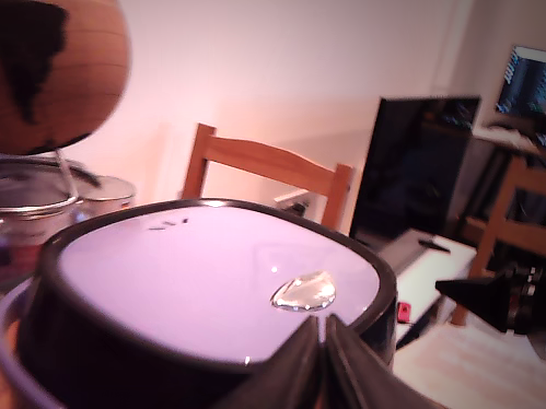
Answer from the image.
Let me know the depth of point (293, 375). About 0.10 meters from the camera.
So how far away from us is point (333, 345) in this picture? Close to 0.11 meters.
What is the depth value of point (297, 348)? That's 0.11 meters.
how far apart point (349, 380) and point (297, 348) I'd say 0.02 meters.
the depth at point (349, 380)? Approximately 0.09 meters.
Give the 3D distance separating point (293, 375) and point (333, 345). Around 0.02 meters.
